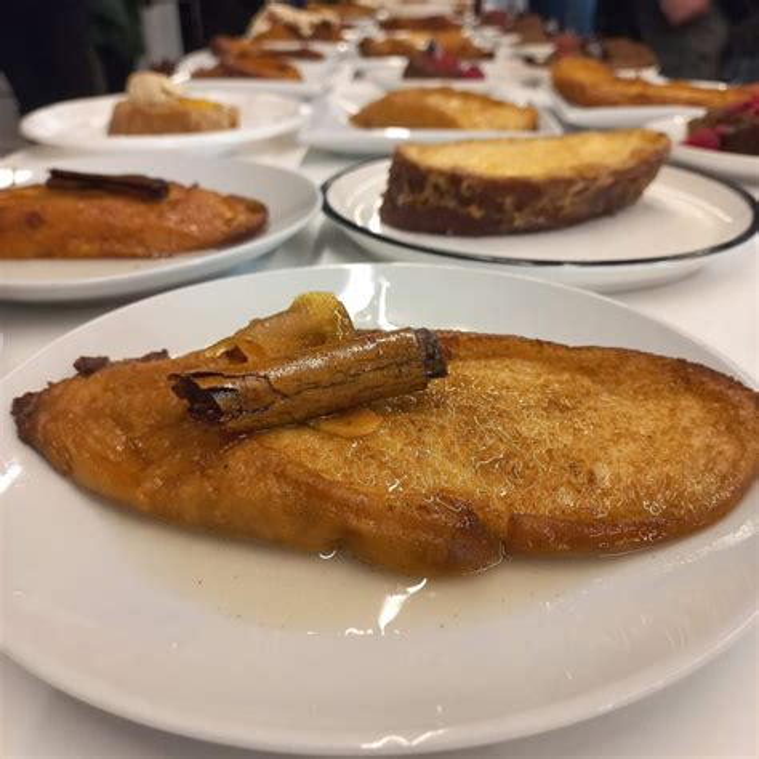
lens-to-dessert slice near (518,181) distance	514 mm
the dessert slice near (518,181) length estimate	127 mm
